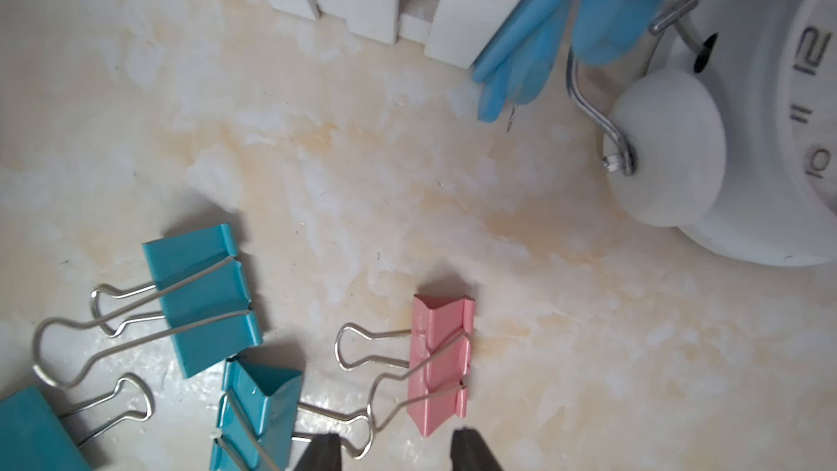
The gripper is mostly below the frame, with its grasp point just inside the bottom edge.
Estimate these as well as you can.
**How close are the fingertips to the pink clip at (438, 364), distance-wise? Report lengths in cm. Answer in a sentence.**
I'd put it at 6.1 cm.

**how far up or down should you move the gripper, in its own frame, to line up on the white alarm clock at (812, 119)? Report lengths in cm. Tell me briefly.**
A correction of 6.9 cm up.

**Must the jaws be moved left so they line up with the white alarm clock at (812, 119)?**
no

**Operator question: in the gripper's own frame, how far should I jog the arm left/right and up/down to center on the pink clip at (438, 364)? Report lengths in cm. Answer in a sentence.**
The gripper should go 1.8 cm right and 2.0 cm down.

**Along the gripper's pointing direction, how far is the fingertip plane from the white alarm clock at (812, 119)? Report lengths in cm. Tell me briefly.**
5.6 cm along the approach axis.

